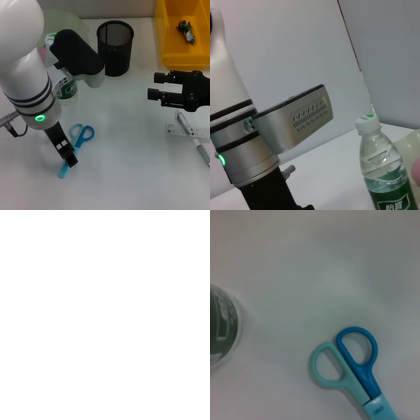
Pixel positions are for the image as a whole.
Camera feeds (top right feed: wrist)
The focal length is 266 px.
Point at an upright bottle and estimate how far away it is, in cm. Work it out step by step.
Pixel: (383, 174)
Edge pixels: (362, 171), (402, 159)
Size in pixels = sqrt((402 - 362)^2 + (171 - 159)^2) = 42 px
Physical size ≈ 5.8 cm
Distance from the camera = focal length * physical size / size in pixels = 266 * 5.8 / 42 = 36.7 cm
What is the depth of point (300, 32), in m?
0.85
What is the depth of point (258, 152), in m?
0.31
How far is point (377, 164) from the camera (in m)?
0.35
